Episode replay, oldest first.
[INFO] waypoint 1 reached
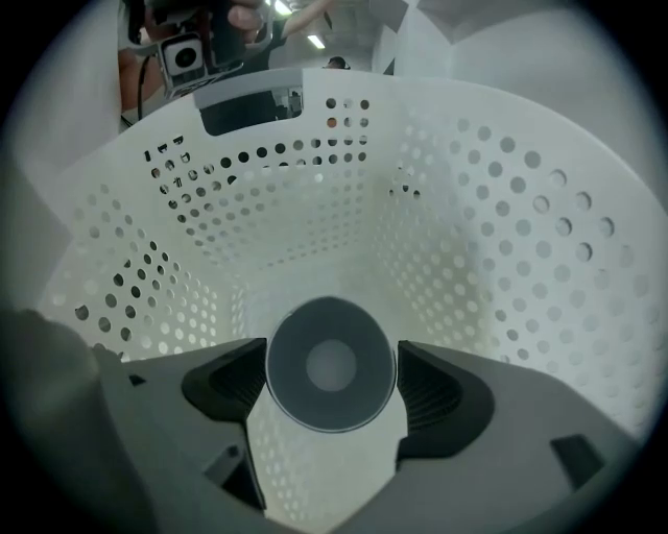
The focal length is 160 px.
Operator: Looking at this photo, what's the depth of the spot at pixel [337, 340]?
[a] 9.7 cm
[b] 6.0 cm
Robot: [a]
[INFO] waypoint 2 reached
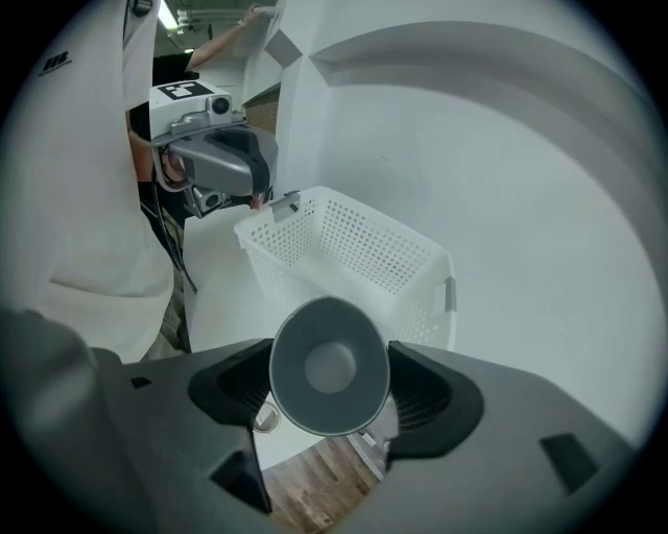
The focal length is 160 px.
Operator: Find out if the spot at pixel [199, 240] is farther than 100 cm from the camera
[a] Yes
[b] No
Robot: [b]
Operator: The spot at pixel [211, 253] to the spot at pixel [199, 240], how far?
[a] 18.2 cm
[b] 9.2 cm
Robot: [b]
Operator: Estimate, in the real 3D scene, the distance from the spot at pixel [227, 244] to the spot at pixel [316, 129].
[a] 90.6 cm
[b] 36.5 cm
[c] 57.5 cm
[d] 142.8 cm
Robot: [a]
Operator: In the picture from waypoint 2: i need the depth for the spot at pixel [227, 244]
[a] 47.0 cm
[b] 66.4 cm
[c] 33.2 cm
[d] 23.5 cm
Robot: [a]
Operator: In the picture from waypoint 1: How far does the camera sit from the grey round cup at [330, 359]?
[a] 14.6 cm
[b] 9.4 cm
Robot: [b]
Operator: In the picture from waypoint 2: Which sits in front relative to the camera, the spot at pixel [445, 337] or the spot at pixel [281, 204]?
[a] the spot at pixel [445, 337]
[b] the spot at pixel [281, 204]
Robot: [a]
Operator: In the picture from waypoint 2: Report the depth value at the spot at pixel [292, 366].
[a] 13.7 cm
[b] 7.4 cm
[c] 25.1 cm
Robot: [b]
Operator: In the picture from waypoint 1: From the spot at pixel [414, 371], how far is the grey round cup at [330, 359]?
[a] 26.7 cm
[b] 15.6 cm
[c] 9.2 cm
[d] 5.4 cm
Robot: [d]
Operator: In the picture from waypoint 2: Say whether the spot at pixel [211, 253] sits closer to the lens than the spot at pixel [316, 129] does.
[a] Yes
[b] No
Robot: [a]
